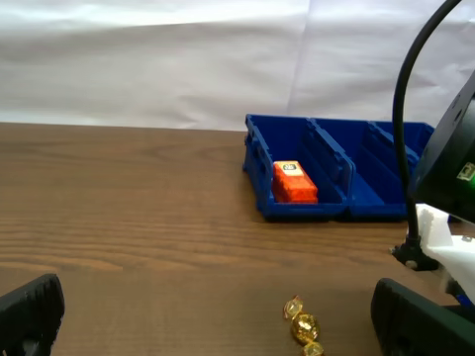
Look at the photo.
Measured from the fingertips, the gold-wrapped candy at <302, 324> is 0.204 m away.
